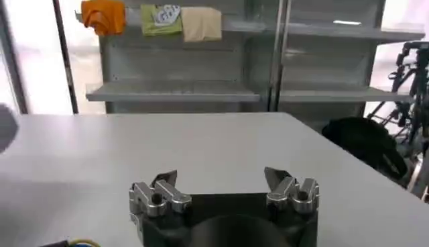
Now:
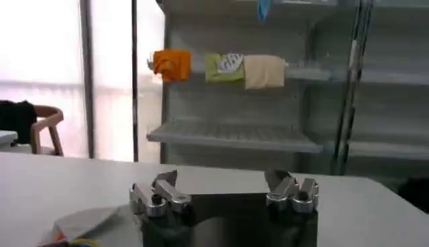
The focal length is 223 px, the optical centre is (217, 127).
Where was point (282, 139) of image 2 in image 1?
[224, 91]
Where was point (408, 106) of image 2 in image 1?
[332, 57]
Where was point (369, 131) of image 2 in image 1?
[301, 81]
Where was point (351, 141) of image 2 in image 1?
[284, 89]
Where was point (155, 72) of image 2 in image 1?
[86, 26]
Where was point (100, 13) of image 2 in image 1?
out of view
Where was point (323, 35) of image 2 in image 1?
out of view
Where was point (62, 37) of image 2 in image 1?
out of view
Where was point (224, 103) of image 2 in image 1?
[167, 60]
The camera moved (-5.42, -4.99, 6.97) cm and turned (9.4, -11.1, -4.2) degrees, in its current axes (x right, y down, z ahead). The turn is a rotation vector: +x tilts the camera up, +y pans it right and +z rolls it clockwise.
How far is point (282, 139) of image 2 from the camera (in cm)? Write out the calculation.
Same point in image 1: (224, 91)
Lens distortion: small
Corrected for the turn = (224, 91) rotated by (-9.4, 11.1, 4.2) degrees = (269, 130)
Disparity in x = 269 - 282 = -13 px
Pixels from centre = 269 - 217 = 52 px
Depth = (focal length × move right - pixels from centre × move ahead) / disparity = (223 × (-5.42) - 52 × 6.97) / (-13) = (-1208.66 - 362.44) / (-13) = -1571.1 / (-13) = 120.9 cm
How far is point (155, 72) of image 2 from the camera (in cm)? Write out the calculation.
Same point in image 1: (86, 26)
Lens distortion: small
Corrected for the turn = (86, 26) rotated by (-9.4, 11.1, 4.2) degrees = (149, 67)
Disparity in x = 149 - 155 = -6 px, too small to triangulate
Estimated depth ≈ 111.2 cm
